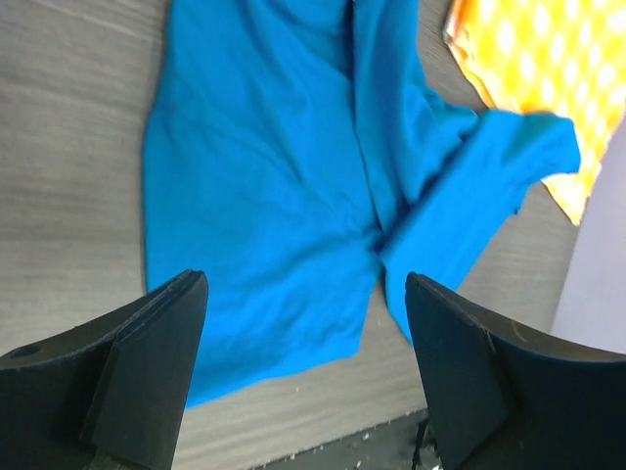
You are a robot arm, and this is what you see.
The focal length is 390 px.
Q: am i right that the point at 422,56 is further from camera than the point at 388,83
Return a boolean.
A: true
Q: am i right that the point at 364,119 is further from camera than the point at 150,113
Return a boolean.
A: true
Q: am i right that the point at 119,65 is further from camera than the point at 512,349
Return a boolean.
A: true
